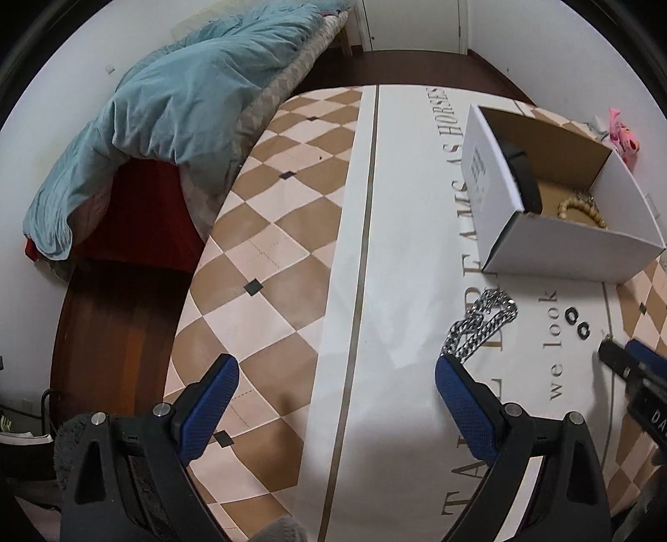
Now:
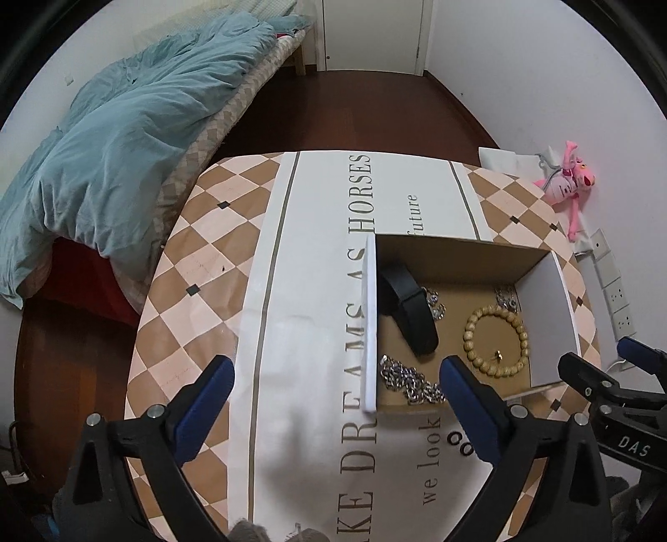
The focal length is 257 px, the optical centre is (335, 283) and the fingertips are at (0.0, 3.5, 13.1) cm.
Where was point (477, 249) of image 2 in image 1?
[557, 135]
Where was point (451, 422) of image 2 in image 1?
[566, 296]
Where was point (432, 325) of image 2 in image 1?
[537, 186]
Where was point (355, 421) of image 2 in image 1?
[477, 285]
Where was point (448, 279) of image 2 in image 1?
[536, 170]
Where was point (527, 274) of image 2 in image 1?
[598, 175]
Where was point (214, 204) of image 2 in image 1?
[302, 119]
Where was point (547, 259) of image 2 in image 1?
[612, 157]
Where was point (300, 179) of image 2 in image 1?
[385, 101]
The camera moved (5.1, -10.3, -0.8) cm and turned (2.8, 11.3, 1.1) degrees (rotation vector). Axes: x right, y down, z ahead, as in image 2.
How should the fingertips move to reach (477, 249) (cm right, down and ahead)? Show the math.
Match in image 1: (557, 135)
Lens distortion: too large to triangulate
Estimated depth ≈ 18.5 cm
Right of the camera ≈ 11.6 cm
Down from the camera ≈ -2.7 cm
Offset = (right, down, depth) - fingertips = (11.6, -2.7, 18.5) - (0.0, 3.5, 13.1) = (11.6, -6.2, 5.4) cm
Between the fingers? no
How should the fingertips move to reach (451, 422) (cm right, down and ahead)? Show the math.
Match in image 1: (566, 296)
Lens distortion: too large to triangulate
Estimated depth ≈ 18.0 cm
Right of the camera ≈ 10.0 cm
Down from the camera ≈ 11.9 cm
Offset = (right, down, depth) - fingertips = (10.0, 11.9, 18.0) - (0.0, 3.5, 13.1) = (10.0, 8.4, 4.9) cm
Between the fingers? no
